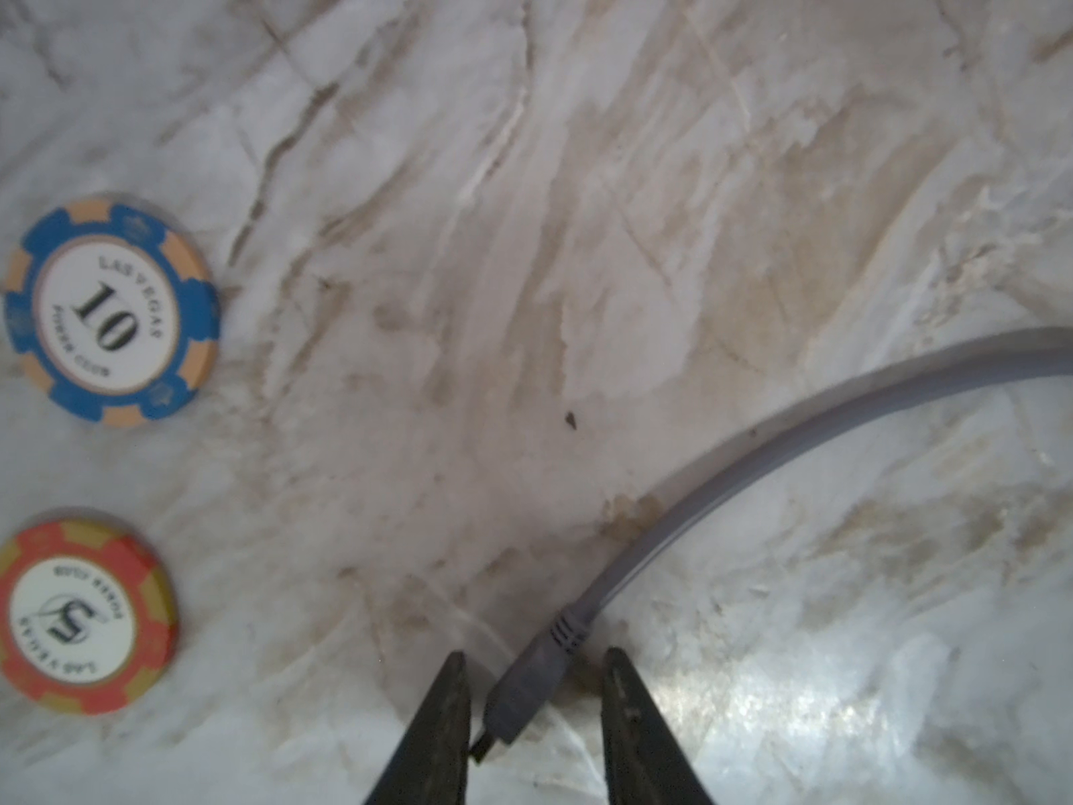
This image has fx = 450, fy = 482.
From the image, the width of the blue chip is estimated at 4.2 cm.
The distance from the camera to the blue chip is 8.8 cm.
